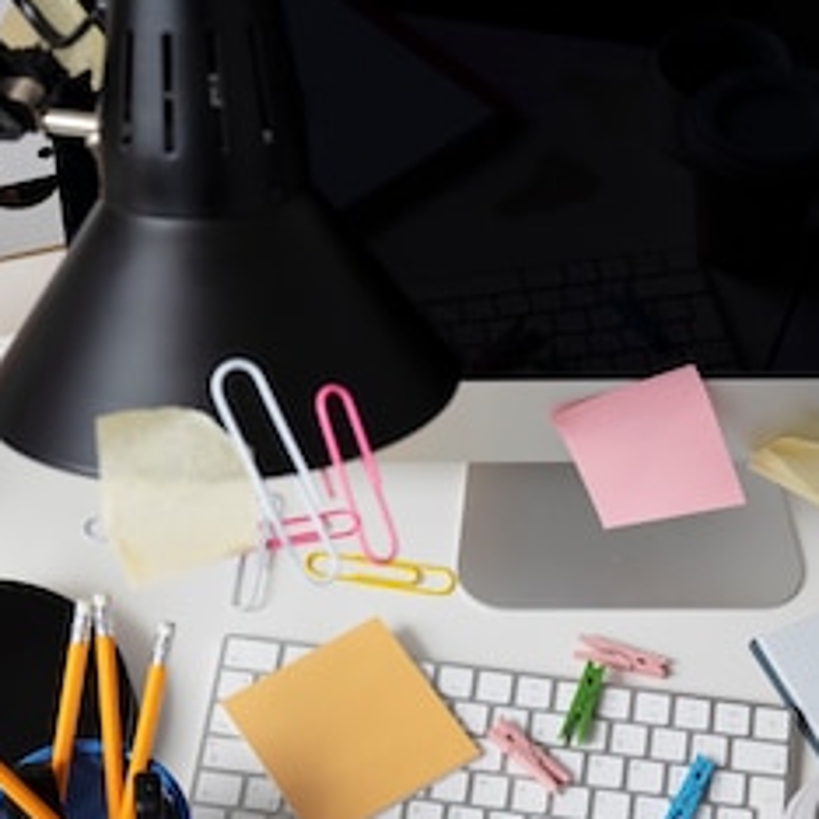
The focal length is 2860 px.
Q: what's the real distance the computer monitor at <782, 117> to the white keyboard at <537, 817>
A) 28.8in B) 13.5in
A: B
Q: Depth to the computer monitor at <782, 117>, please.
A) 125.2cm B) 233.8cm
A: A
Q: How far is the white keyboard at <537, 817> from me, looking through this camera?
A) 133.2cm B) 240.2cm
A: A
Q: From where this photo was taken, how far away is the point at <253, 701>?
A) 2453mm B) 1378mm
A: B
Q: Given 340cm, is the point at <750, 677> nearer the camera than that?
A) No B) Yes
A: B
